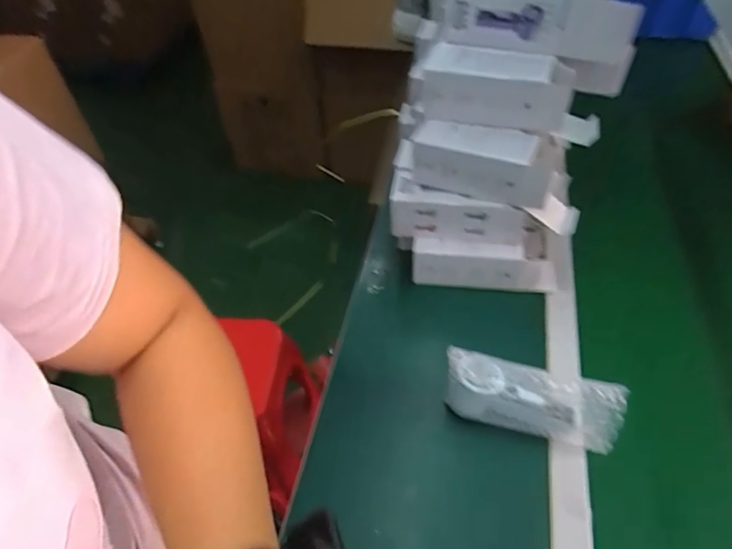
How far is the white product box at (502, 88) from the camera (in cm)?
66.7
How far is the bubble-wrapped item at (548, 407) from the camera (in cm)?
59.1
